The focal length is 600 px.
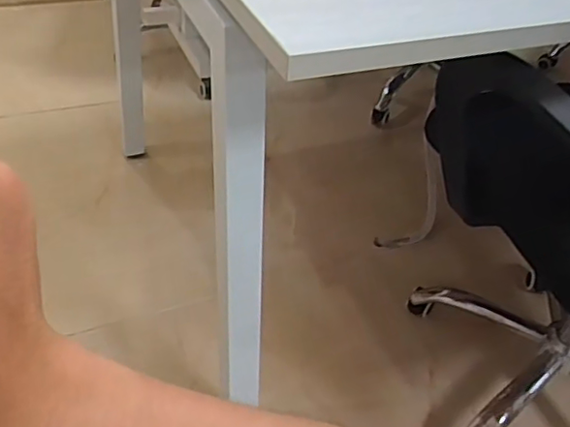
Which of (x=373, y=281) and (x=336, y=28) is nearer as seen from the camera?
(x=336, y=28)

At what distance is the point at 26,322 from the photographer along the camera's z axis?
0.19m

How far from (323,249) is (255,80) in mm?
688

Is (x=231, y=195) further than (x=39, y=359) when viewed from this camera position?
Yes

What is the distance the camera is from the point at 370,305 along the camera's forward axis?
3.980 ft

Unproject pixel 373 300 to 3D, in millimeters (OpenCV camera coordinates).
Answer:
(179, 175, 1225)

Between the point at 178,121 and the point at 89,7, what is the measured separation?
0.62 meters

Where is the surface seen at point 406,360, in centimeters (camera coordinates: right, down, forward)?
(22.7, 27.4, 113.8)

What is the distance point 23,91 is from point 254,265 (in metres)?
1.22

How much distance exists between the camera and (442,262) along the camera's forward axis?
4.679 ft

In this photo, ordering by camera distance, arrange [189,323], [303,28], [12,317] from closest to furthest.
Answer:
[12,317] → [303,28] → [189,323]

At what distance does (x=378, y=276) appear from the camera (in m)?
1.26

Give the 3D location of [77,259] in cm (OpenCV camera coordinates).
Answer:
(-42.1, 9.3, 123.7)

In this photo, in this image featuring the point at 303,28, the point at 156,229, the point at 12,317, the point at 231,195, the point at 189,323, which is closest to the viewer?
the point at 12,317

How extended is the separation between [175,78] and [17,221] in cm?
166.5

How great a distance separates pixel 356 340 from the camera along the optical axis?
1.18 m

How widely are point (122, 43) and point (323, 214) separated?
1.855 feet

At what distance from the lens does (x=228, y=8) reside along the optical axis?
606 millimetres

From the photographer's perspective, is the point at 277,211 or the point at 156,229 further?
the point at 156,229

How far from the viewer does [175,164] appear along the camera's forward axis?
1.58 m

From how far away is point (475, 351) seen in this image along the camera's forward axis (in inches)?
43.68

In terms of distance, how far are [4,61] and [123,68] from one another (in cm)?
72.3

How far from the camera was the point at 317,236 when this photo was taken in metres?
1.31
